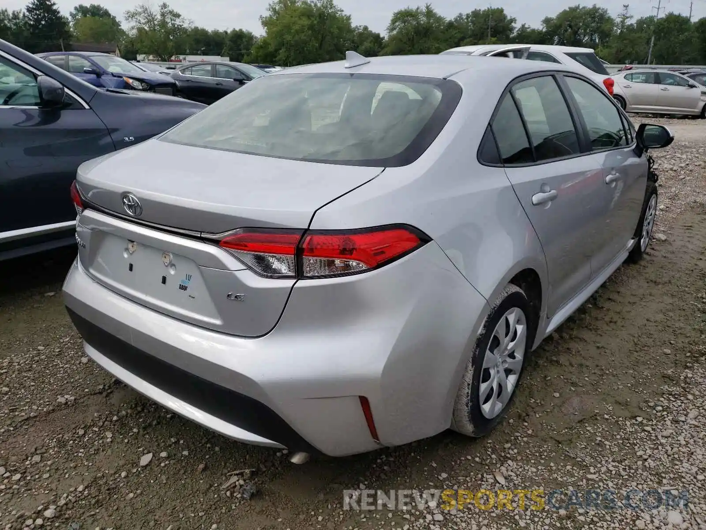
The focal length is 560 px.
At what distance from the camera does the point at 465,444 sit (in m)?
2.37

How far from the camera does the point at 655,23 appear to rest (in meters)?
72.6

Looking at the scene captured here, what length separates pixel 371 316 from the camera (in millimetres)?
1686

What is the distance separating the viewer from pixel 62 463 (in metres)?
2.24

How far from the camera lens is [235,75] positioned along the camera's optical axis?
16750 millimetres

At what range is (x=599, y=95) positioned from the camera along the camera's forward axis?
345cm

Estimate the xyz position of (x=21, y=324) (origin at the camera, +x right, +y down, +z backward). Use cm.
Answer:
(-201, 36, -337)

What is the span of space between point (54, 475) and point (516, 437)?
1911 millimetres

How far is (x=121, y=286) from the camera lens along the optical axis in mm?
2072

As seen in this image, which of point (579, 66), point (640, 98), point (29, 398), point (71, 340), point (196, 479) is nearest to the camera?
point (196, 479)

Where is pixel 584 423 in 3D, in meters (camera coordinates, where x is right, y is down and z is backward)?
(1.06, 0.73, -2.55)

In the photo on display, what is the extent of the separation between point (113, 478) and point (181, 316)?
2.65 feet

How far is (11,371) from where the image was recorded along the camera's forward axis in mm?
2875

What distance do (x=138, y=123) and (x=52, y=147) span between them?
0.69 meters

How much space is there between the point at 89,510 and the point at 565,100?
9.46 ft

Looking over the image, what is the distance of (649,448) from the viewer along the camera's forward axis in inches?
93.8

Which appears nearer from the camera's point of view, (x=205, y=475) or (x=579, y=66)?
(x=205, y=475)

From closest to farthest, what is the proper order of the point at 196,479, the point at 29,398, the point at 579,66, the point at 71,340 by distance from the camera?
the point at 196,479 → the point at 29,398 → the point at 71,340 → the point at 579,66

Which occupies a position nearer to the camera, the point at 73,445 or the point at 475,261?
the point at 475,261

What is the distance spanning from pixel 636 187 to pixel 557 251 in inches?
59.5

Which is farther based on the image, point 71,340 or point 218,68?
point 218,68

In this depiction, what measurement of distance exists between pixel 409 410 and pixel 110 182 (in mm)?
1344

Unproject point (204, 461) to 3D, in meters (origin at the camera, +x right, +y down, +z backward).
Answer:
(-0.61, 0.81, -2.28)
